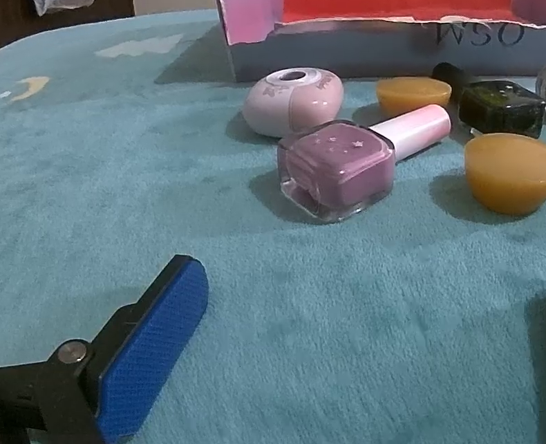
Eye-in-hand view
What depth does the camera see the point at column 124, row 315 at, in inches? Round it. It's 4 in away.
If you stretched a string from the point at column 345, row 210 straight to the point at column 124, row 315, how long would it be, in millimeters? Close to 80 mm.
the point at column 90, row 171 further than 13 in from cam No.
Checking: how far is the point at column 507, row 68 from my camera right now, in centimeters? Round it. That's 23 cm.
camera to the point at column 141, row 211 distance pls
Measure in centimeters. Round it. It's roughly 16 cm from the lens.
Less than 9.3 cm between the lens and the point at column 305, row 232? No.
